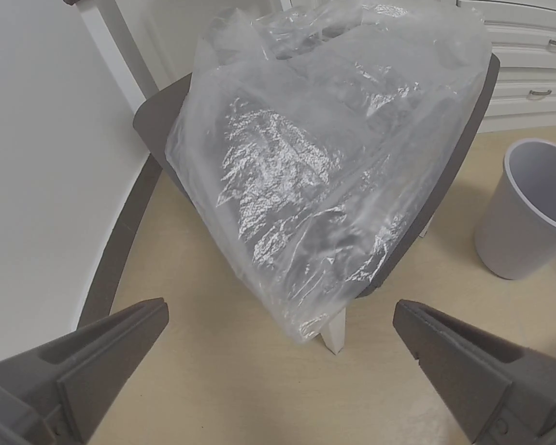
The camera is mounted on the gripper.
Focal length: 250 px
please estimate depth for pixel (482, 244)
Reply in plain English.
The depth of pixel (482, 244) is 468 millimetres.
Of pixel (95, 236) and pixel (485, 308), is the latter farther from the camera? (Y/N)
N
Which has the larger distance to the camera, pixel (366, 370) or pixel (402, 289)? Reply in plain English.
In terms of distance to the camera, between pixel (366, 370) and pixel (402, 289) the larger belongs to pixel (402, 289).
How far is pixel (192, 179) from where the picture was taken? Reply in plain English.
Pixel (192, 179) has a depth from the camera of 114 millimetres.
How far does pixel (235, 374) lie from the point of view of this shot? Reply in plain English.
Pixel (235, 374) lies at roughly 488 millimetres from the camera.
